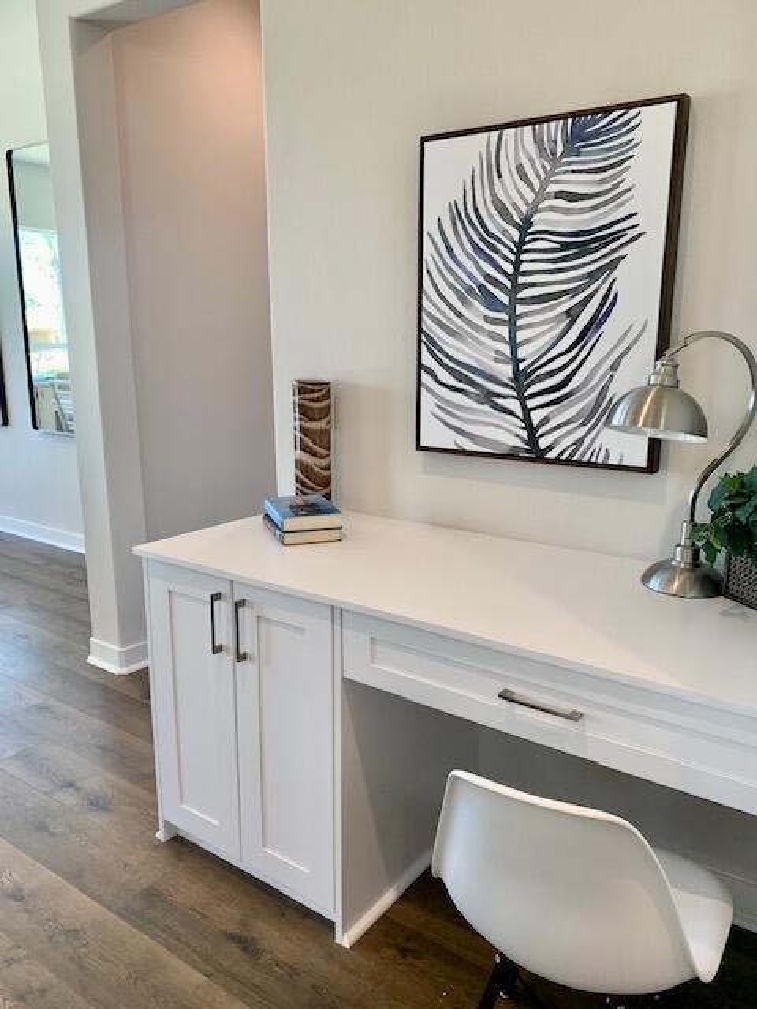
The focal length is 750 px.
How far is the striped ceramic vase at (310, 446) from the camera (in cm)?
212.3
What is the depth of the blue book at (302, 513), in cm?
188.9
